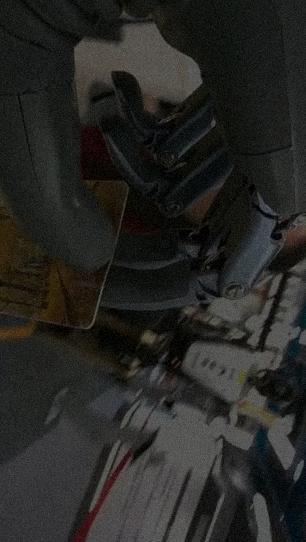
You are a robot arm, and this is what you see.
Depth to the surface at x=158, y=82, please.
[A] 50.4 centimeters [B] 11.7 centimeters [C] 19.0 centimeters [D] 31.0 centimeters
A
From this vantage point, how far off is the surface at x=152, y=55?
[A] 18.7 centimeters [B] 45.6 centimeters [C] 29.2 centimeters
B
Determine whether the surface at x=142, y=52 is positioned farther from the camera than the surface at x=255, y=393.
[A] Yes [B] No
B
